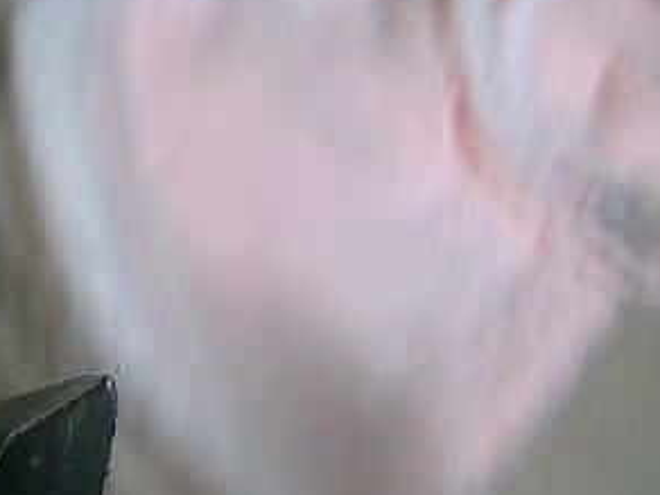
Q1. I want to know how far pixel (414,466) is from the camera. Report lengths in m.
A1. 0.176 m

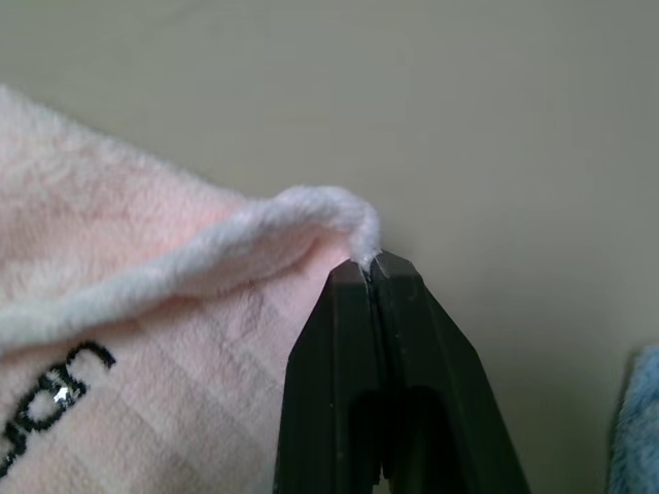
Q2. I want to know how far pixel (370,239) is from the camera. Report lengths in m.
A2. 0.092 m

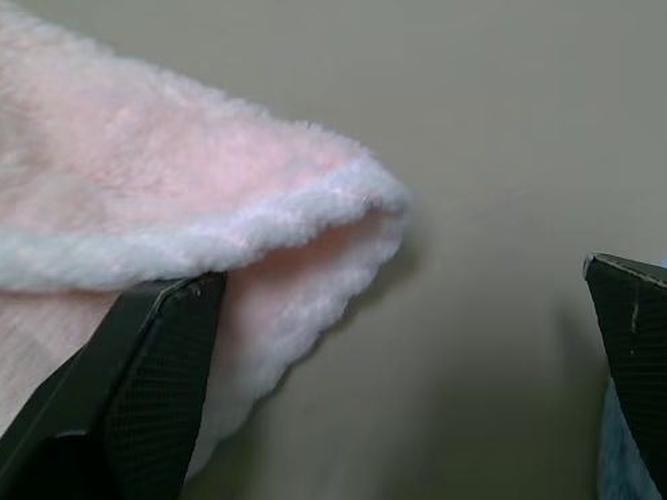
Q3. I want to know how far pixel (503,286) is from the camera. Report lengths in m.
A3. 0.130 m

